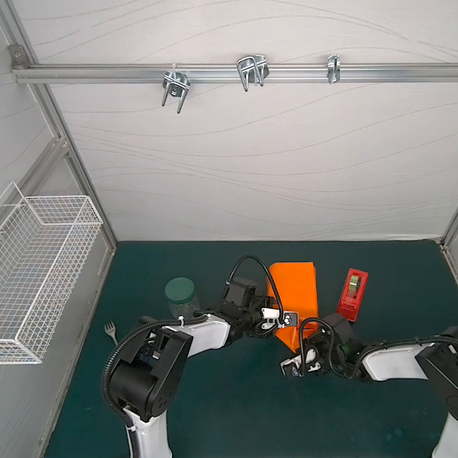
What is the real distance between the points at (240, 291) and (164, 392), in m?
0.321
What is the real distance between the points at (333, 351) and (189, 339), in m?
0.360
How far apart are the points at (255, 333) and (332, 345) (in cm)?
19.0
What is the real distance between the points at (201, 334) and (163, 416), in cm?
14.1
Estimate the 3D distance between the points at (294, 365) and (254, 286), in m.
0.213
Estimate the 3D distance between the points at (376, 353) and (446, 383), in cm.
18.1
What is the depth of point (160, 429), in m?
0.590
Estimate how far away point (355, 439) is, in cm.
82.4
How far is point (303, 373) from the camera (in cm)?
79.4
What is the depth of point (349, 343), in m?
0.775
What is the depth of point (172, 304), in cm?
98.8
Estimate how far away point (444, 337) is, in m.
0.556
